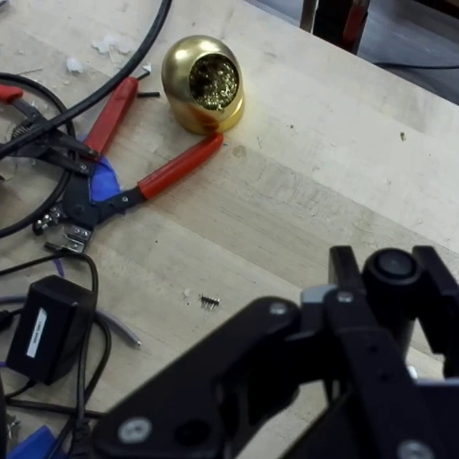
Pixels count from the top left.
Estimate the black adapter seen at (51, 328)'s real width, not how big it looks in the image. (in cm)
Somewhere near 4.7 centimetres.
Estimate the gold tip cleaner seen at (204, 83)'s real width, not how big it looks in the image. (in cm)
Somewhere near 6.5 centimetres.
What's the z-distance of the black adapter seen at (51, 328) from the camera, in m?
That's 0.334 metres.
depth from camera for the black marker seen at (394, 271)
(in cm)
Its depth is about 14.5 centimetres.
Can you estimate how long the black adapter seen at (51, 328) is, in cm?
Approximately 7.5 centimetres.
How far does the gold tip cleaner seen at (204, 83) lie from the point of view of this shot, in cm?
38.3 centimetres from the camera.
